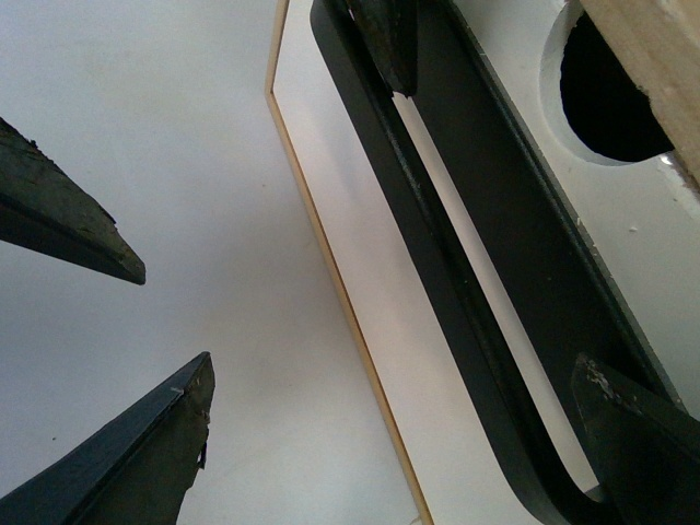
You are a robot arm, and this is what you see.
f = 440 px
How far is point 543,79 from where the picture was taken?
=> 10.9 centimeters
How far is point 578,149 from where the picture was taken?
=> 10.5 centimeters
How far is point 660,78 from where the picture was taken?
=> 8.3 centimeters
